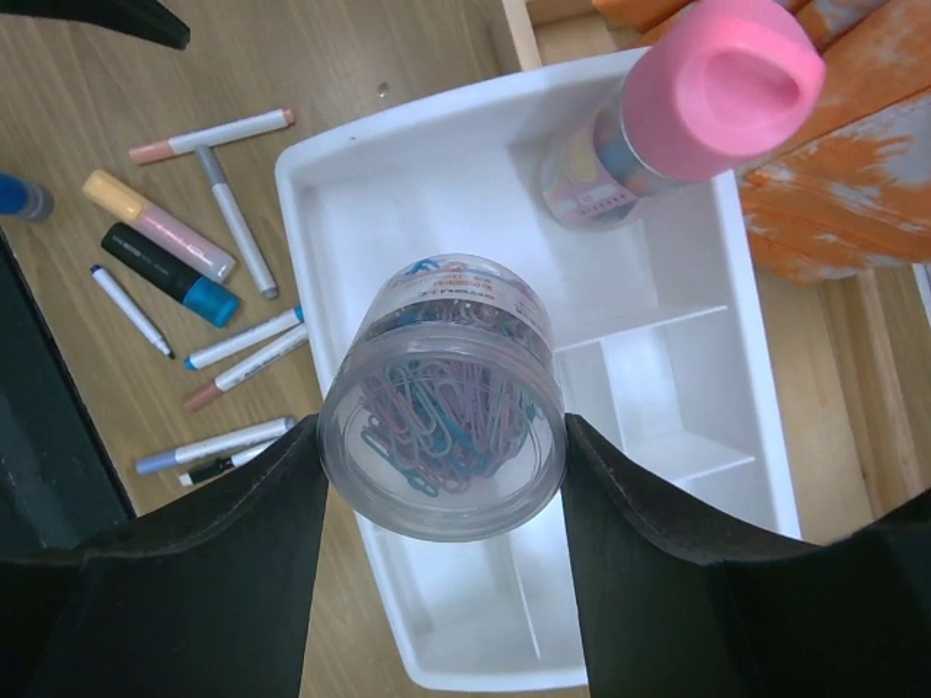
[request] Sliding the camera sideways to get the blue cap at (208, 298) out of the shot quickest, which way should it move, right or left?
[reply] right
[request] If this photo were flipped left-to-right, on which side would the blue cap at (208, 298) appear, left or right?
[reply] right
